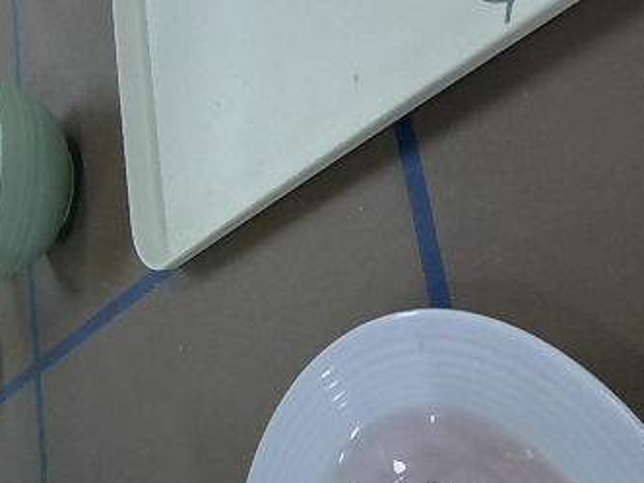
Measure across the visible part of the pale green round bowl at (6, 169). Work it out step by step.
Real size ≈ 11.8 cm
Edges: (2, 276), (11, 84)
Size in the image = √((11 − 2)² + (276 − 84)²) = 192 px
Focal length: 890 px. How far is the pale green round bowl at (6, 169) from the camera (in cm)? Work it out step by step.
Distance from the camera = focal length × real size / size in the image = 890 × 11.8 / 192 = 54.7 cm
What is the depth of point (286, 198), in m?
0.391
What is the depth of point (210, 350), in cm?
43.3
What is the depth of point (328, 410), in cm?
30.6
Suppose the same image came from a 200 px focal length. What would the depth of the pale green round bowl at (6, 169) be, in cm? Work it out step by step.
Distance from the camera = focal length × real size / size in the image = 200 × 11.8 / 192 = 12.3 cm
